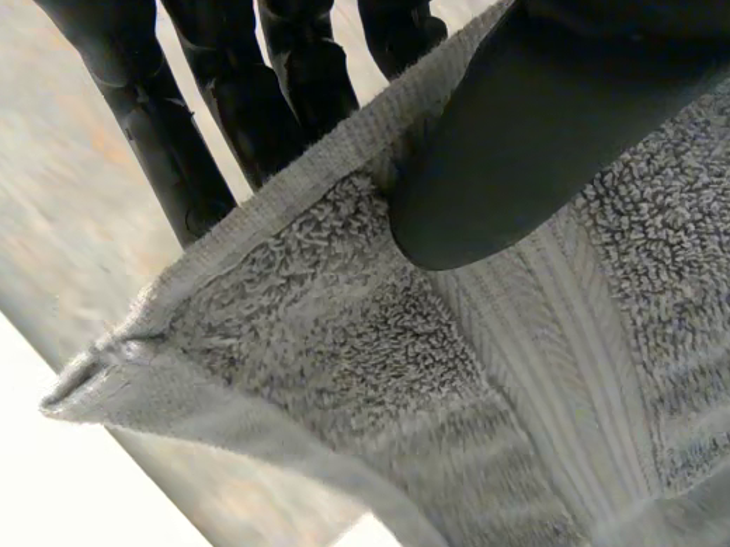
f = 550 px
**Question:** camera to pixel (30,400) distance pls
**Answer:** Seen from the camera, pixel (30,400) lies at a depth of 65.8 centimetres.

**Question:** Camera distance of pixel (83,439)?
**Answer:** From where the picture was taken, pixel (83,439) is about 66.2 centimetres away.

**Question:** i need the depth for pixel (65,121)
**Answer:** From the viewpoint of this photo, pixel (65,121) is 66.6 centimetres away.

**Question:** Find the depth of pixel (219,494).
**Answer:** From where the picture was taken, pixel (219,494) is about 71.5 centimetres away.

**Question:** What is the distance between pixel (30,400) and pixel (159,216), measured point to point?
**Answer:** Measured in 3D, the distance from pixel (30,400) to pixel (159,216) is 26.4 centimetres.

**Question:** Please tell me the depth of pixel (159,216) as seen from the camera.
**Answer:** Measured from the camera, pixel (159,216) is 68.4 centimetres away.

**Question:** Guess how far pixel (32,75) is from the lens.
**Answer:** From the lens, pixel (32,75) is about 65.9 centimetres away.

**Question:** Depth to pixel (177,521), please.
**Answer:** Measured from the camera, pixel (177,521) is 68.4 centimetres away.

